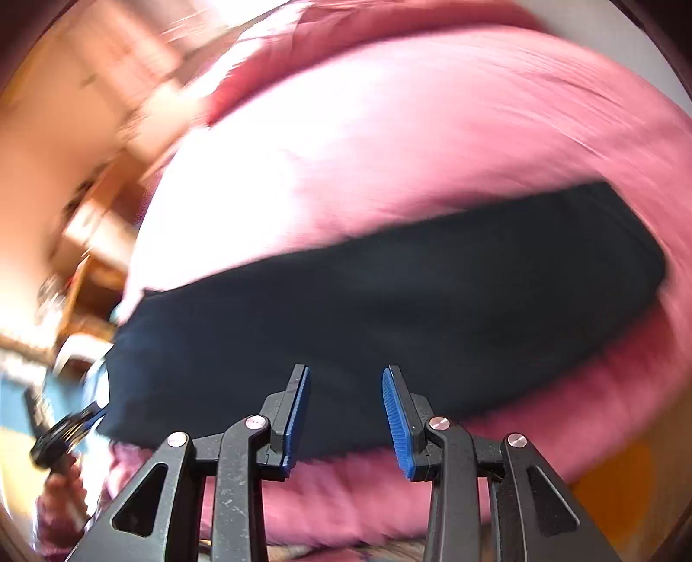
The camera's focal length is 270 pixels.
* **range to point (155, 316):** 33.2 cm
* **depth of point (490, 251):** 19.5 cm
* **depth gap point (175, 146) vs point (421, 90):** 92.2 cm
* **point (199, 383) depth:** 25.8 cm
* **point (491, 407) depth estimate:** 15.9 cm
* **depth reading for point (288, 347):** 22.4 cm
